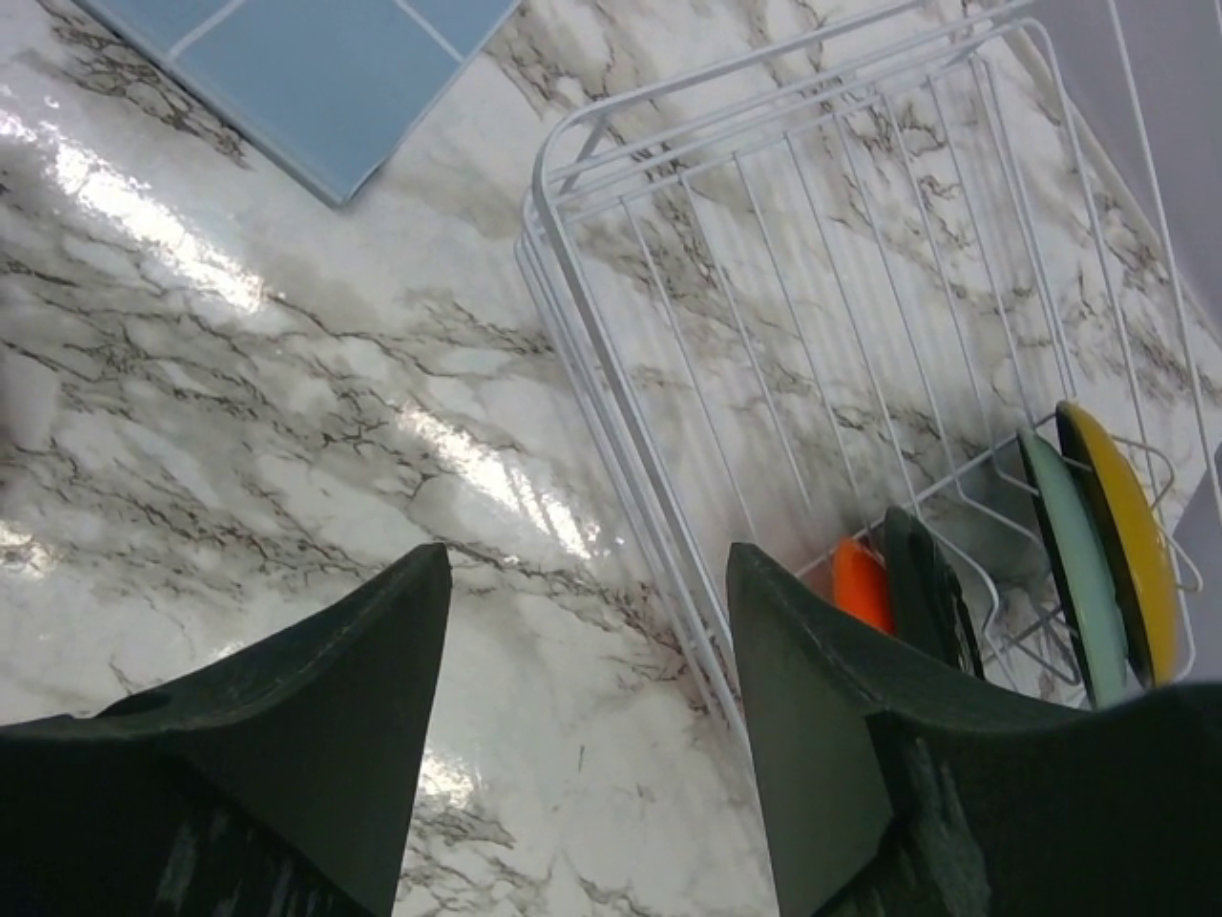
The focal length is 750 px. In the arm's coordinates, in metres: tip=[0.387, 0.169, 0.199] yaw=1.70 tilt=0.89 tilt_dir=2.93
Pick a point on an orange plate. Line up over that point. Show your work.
Orange plate: pixel (860, 577)
Spot straight below the gripper: (434, 490)
Error right in the picture ≈ 0.163 m
Error up in the picture ≈ -0.037 m
Picture right, in the arm's axes = (cos(yaw), sin(yaw)) = (cos(1.70), sin(1.70)) = (-0.129, 0.992)
Picture up, in the arm's axes = (-sin(yaw), cos(yaw)) = (-0.992, -0.129)
Move = error right × picture right + error up × picture up = 0.163 × (-0.129, 0.992) + (-0.037) × (-0.992, -0.129) = (0.016, 0.166) m
New position = tip + move = (0.387, 0.169) + (0.016, 0.166) = (0.403, 0.335) m
Distance to move = √(0.016² + 0.166²) = 0.167 m
Lined up already (within 0.02 m)? 0.167 ≥ 0.02, so no
